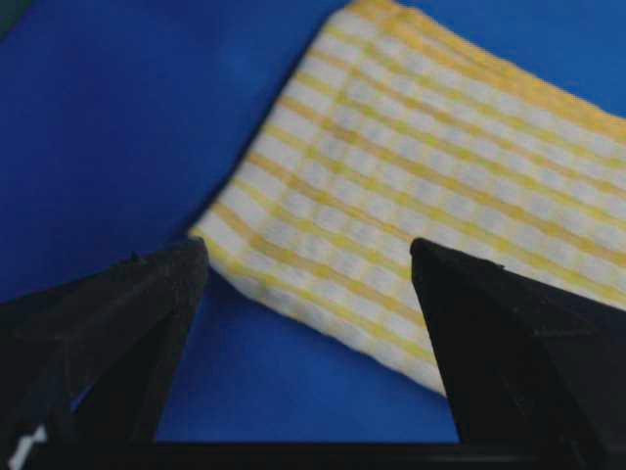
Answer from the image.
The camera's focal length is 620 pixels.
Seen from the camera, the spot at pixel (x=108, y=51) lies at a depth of 9.9 inches.
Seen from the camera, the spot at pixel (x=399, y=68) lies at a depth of 9.9 inches.
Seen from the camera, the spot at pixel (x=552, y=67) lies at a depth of 10.3 inches.
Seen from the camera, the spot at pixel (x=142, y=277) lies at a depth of 4.4 inches.
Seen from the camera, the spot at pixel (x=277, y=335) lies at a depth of 8.6 inches.
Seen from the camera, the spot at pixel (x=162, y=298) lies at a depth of 4.7 inches.
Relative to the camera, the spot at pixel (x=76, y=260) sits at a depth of 8.8 inches.
